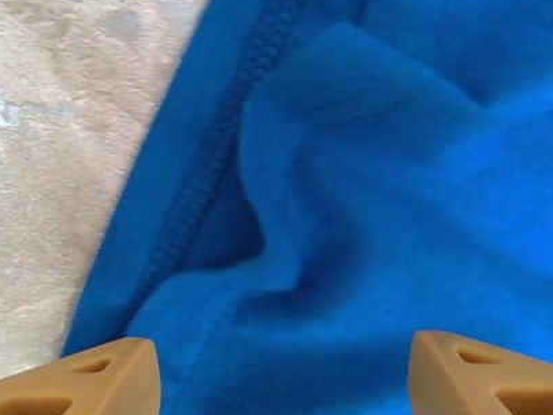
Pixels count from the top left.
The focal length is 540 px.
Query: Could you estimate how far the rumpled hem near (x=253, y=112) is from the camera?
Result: about 0.105 metres
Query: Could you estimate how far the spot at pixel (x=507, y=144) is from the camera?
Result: about 0.127 metres
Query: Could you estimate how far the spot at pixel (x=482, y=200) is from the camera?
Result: about 0.130 metres
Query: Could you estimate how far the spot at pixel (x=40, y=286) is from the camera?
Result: about 0.109 metres
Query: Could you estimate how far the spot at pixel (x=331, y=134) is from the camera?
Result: about 0.114 metres
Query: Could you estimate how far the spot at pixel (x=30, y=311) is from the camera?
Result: about 0.110 metres
